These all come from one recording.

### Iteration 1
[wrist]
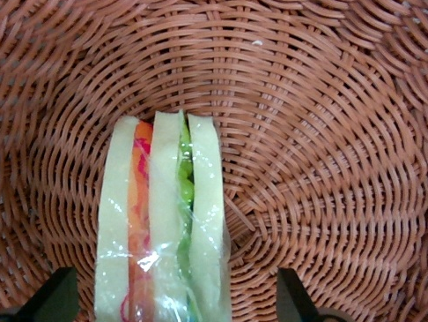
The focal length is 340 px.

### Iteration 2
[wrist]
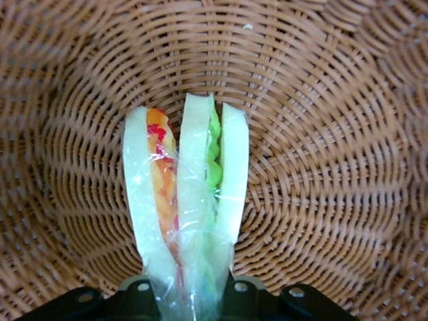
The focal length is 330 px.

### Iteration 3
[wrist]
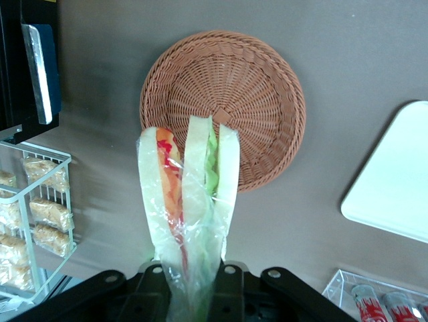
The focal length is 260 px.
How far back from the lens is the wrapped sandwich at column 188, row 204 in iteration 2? 14 cm
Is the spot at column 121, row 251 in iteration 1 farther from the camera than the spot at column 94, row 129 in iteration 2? No
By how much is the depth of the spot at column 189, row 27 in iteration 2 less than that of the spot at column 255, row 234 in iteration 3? 47 cm
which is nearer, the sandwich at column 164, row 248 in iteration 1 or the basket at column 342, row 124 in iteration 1 The sandwich
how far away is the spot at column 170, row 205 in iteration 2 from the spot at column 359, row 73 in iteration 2 11 cm
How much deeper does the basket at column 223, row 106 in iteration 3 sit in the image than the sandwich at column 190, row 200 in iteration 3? 35 cm
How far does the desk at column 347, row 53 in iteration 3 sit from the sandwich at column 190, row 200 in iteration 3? 42 cm
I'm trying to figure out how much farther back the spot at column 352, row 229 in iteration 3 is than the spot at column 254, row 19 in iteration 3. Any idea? 16 cm
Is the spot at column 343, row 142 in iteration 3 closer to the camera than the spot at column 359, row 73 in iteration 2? No
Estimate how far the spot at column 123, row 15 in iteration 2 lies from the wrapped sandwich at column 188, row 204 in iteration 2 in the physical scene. 10 cm
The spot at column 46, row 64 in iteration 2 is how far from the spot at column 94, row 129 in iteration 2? 4 cm
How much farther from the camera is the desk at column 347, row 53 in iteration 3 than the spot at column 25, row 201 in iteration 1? 23 cm
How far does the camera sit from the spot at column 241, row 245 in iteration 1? 18 cm
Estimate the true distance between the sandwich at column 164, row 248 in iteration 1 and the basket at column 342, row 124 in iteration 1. 10 cm
